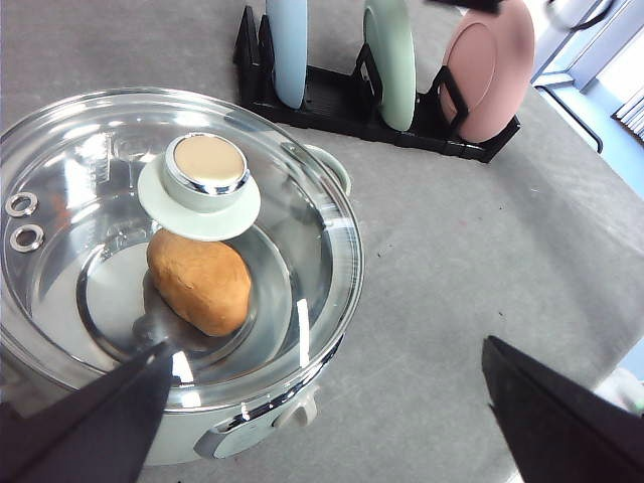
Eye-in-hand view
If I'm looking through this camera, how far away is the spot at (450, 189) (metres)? Depth: 0.664 m.
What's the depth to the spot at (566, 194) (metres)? Depth: 0.779 m.
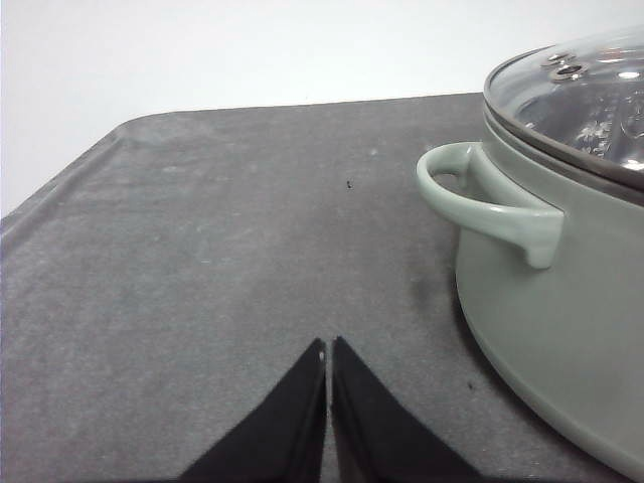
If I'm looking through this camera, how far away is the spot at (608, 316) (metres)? Depth: 0.164 m.
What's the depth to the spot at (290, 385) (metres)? Depth: 0.099 m.
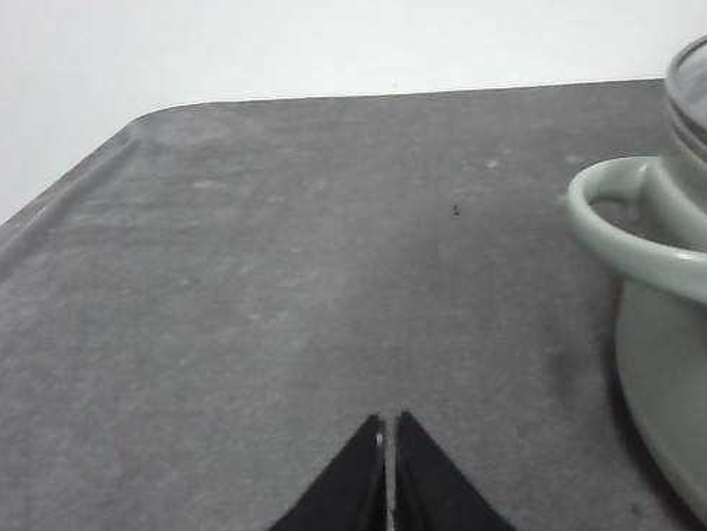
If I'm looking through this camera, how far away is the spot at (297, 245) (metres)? Depth: 0.458 m.
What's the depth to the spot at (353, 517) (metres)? Depth: 0.088 m.
